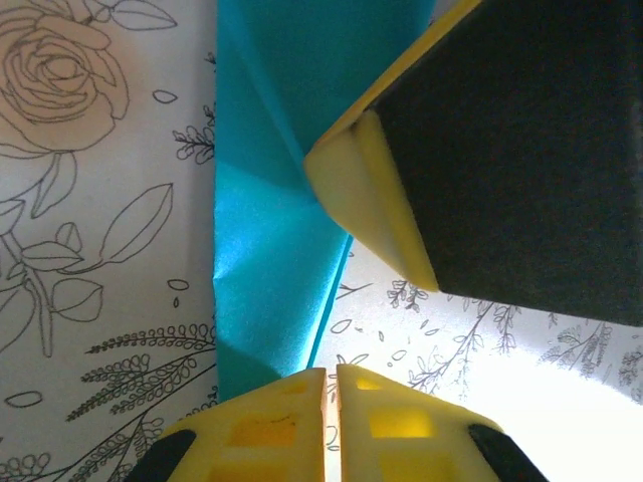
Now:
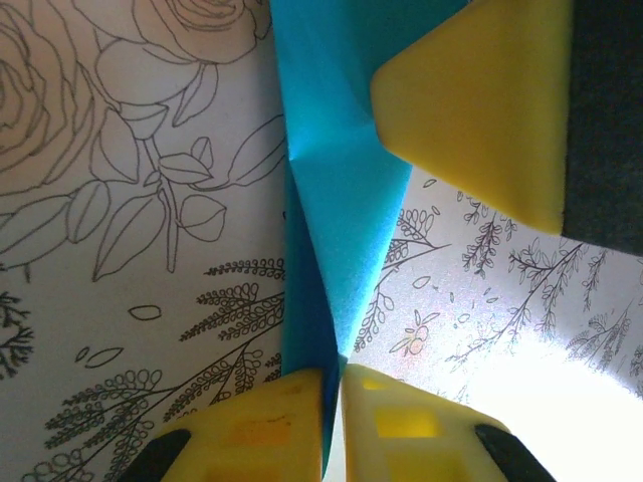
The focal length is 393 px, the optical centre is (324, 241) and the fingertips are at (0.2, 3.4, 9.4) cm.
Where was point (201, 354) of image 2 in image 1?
[93, 431]
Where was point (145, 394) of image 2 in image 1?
[33, 478]
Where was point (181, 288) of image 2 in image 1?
[62, 370]
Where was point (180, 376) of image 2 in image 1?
[71, 455]
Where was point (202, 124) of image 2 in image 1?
[64, 210]
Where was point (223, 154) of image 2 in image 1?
[92, 235]
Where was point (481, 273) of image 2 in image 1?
[414, 307]
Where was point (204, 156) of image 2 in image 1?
[71, 240]
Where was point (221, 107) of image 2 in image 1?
[83, 192]
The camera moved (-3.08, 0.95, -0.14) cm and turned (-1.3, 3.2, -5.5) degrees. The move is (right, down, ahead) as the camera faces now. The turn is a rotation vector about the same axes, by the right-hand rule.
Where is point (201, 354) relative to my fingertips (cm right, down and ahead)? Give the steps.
Match in image 1: (93, 431)
Lens distortion: small
With the camera's turn undone = (93, 431) rotated by (1.3, -3.2, 5.5) degrees = (48, 402)
Disparity in x = 48 - 201 = -153 px
Pixels from centre = 48 - 324 = -276 px
Depth = (focal length * move right - pixels from centre * move ahead) / disparity = (393 * (-3.08) - (-276) * (-0.14)) / (-153) = (-1210.44 - 38.64) / (-153) = -1249.08 / (-153) = 8.2 cm
Right of the camera = (x - centre x) * depth / focal length = (201 - 324) * 8.2 / 393 = -2.6 cm
Down from the camera = (y - centre y) * depth / focal length = (354 - 241) * 8.2 / 393 = 2.4 cm
Offset = (right, down, depth) - fingertips = (-2.6, 2.4, 8.2) - (0.2, 3.4, 9.4) = (-2.8, -1.0, -1.2) cm
Is that point where the fingertips would close? maybe
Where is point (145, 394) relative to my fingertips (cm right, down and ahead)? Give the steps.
Match in image 1: (33, 478)
Lens distortion: small
With the camera's turn undone = (33, 478) rotated by (1.3, -3.2, 5.5) degrees = (-21, 446)
Disparity in x = -21 - 145 = -166 px
Pixels from centre = -21 - 324 = -345 px
Depth = (focal length * move right - pixels from centre * move ahead) / disparity = (393 * (-3.08) - (-345) * (-0.14)) / (-166) = (-1210.44 - 48.3) / (-166) = -1258.74 / (-166) = 7.6 cm
Right of the camera = (x - centre x) * depth / focal length = (145 - 324) * 7.6 / 393 = -3.5 cm
Down from the camera = (y - centre y) * depth / focal length = (394 - 241) * 7.6 / 393 = 3.0 cm
Offset = (right, down, depth) - fingertips = (-3.5, 3.0, 7.6) - (0.2, 3.4, 9.4) = (-3.7, -0.4, -1.8) cm
Is that point where the fingertips would close? maybe
